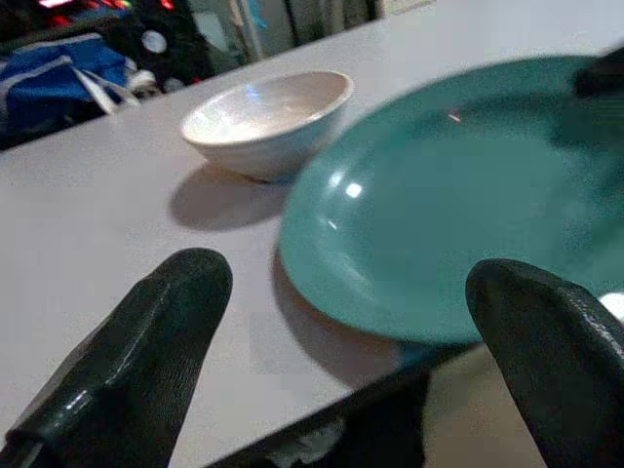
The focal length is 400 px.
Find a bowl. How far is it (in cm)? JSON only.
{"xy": [258, 126], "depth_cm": 40.0}
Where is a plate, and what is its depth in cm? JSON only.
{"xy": [380, 210], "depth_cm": 25.8}
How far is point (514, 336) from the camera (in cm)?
8.4
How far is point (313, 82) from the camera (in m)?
0.36
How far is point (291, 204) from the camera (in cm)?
25.7
